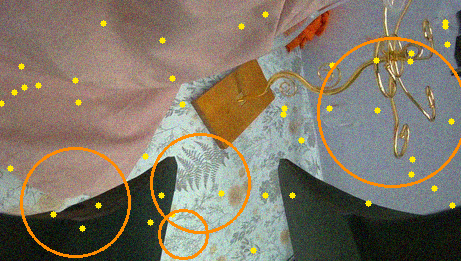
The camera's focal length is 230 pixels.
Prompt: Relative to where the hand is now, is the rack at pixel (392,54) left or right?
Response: right

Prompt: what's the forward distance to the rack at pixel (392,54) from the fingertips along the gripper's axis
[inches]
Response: 7.2

